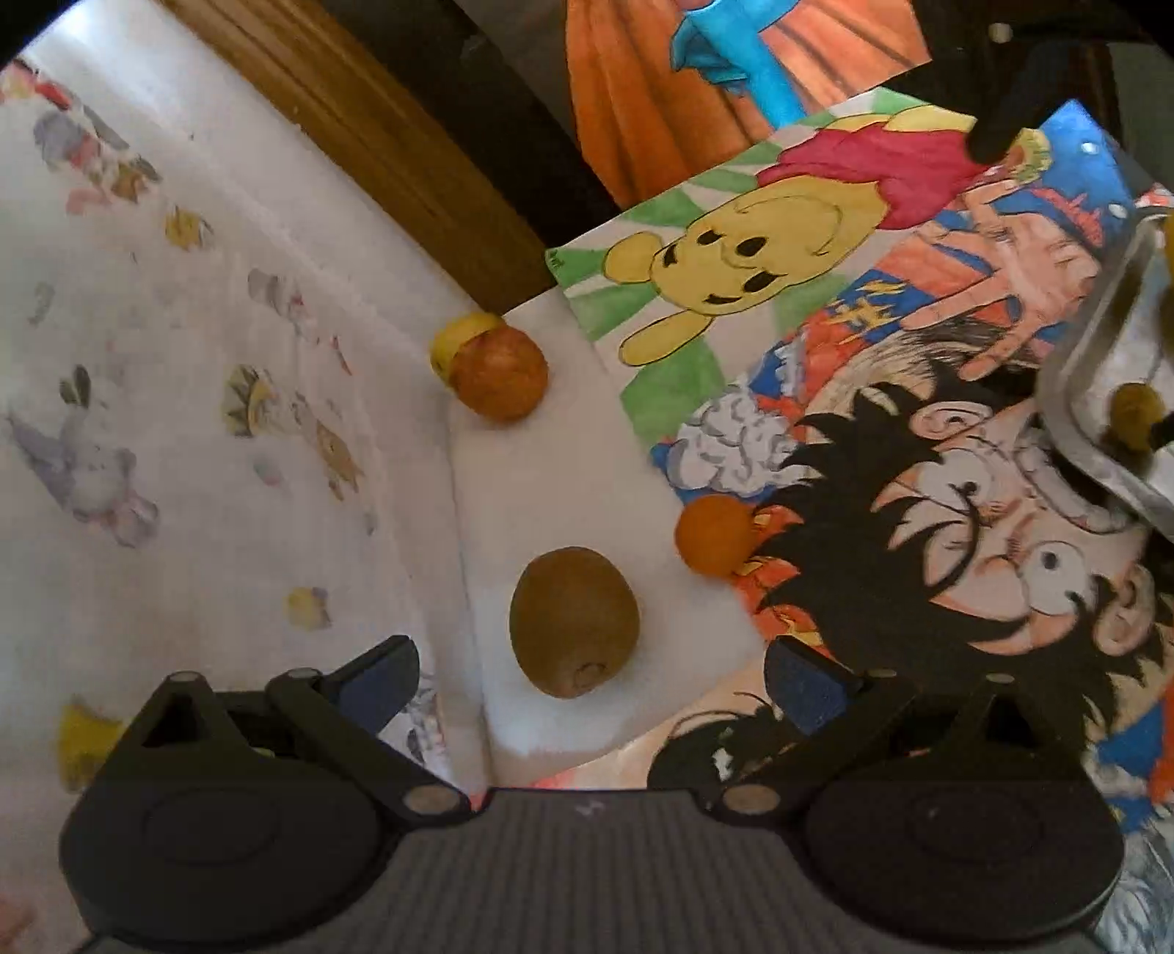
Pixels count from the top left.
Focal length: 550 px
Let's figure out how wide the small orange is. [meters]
Approximately 0.032 m.

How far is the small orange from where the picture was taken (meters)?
Approximately 0.207 m.

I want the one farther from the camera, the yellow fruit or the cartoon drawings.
The yellow fruit.

